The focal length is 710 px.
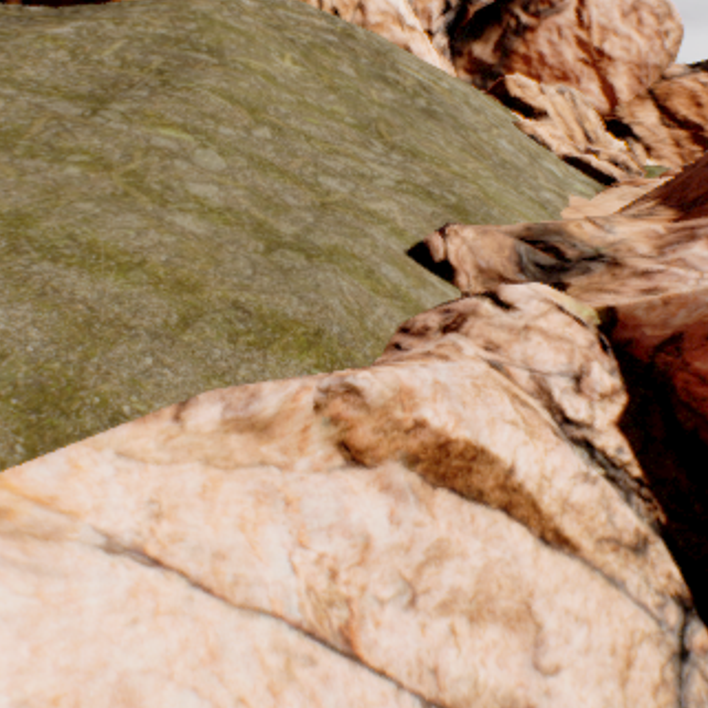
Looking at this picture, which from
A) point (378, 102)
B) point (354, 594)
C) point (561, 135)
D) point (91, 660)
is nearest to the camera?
point (91, 660)

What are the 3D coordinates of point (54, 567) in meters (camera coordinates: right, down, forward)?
(-2.20, 1.51, 5.44)

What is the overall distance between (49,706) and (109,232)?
8252 mm

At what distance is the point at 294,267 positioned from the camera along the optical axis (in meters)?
12.0

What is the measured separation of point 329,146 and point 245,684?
15263 mm

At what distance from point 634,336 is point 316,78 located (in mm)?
16569

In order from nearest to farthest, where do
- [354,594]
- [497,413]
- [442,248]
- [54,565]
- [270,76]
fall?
1. [54,565]
2. [354,594]
3. [497,413]
4. [442,248]
5. [270,76]

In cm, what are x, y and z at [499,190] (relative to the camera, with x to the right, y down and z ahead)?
(452, -517, 2162)

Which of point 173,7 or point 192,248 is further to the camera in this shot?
point 173,7

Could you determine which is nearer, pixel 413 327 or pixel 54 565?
pixel 54 565

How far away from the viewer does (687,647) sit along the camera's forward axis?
8.76 m

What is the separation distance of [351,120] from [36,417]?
16064 mm

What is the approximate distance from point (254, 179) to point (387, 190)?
153 inches

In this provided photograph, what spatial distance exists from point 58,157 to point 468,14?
4155 cm

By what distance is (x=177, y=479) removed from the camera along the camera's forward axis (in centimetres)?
691

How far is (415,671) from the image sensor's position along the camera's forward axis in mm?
6699

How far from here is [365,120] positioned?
21562 millimetres

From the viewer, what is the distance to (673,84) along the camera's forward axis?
54949mm

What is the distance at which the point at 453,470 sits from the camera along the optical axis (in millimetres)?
8134

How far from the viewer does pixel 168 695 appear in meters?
5.08

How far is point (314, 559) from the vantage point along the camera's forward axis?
22.8 ft

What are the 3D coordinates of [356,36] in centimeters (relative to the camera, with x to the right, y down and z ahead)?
(12, -1394, 2899)

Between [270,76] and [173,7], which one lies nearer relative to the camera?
[270,76]
